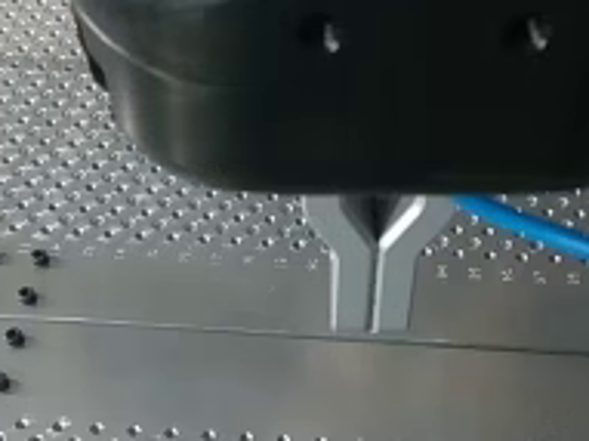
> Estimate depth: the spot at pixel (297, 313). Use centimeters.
Around 55 cm.
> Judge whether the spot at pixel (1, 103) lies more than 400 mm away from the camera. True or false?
true
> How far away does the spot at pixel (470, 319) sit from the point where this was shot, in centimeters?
Roughly 55 cm.
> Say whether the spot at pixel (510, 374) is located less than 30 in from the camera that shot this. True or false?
true
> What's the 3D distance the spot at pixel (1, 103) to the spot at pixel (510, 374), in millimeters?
401 mm
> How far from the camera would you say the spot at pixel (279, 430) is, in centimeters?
50 cm or so.
